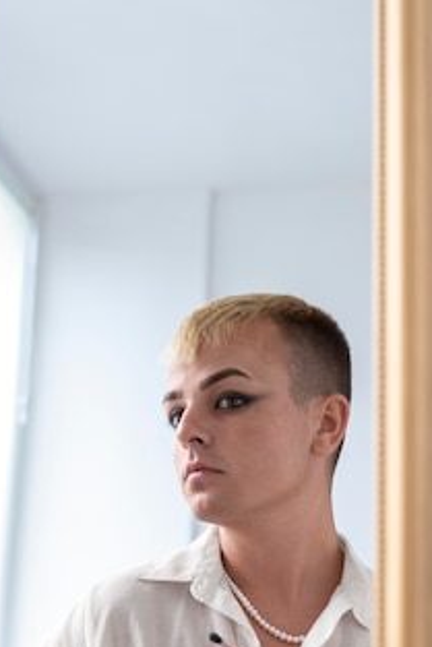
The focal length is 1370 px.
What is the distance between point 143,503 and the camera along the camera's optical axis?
1.21 metres

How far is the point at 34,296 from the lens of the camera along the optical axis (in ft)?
4.23

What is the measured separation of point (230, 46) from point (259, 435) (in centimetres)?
37

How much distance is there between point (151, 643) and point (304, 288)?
340 millimetres

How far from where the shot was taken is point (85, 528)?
1215 millimetres

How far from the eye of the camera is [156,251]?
49.3 inches

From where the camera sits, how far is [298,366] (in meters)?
1.21

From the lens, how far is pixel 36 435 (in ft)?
4.16

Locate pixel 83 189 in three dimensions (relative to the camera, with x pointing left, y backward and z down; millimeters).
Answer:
(124, -1292, -125)

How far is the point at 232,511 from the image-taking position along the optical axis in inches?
47.2

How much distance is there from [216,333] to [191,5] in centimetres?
32

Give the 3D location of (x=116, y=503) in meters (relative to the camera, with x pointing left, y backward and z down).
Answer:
(0.09, -1.21, 0.16)

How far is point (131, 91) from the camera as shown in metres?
1.32

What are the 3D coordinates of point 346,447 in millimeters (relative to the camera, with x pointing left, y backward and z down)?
(-111, -1167, 105)

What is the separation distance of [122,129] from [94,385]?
0.25 meters

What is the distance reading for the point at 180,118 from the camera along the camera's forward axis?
4.25 ft

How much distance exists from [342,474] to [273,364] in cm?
12

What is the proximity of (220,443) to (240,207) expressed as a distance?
0.70ft
